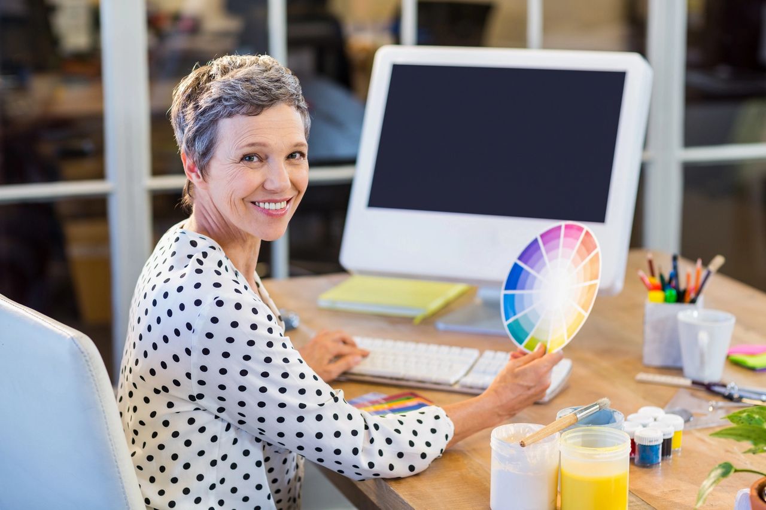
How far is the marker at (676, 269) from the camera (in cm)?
314.3
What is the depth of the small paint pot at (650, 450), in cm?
277.5
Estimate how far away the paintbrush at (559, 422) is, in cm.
265.4
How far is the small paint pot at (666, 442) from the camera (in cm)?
279.3
